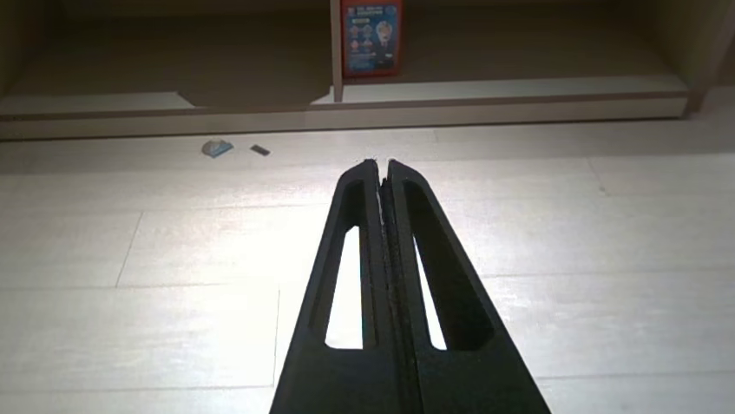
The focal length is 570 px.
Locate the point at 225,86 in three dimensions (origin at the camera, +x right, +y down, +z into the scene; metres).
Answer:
(-0.328, -0.280, 1.280)

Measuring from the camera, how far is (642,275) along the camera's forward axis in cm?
98.7

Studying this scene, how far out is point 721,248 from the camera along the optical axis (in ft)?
3.392

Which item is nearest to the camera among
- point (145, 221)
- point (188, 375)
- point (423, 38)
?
point (188, 375)

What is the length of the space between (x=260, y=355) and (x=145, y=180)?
19.87 inches

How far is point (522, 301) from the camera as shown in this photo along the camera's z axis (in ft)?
3.088

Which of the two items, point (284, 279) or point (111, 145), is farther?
point (111, 145)

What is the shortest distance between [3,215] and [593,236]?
3.709ft

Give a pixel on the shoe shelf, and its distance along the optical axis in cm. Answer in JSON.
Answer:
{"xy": [337, 112], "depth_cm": 124.7}

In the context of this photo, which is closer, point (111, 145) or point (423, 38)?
point (111, 145)

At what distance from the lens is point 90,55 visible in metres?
1.388

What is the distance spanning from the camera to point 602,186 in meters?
1.153

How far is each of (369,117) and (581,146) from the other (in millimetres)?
465

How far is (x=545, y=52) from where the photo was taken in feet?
4.602

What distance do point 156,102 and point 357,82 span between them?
45.5 centimetres

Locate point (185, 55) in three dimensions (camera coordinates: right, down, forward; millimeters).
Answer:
(-458, -381, 1388)

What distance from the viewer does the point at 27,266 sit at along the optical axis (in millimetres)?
971

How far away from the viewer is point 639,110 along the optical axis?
4.278 ft

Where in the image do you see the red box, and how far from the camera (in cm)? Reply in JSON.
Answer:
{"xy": [370, 23], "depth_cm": 122.5}
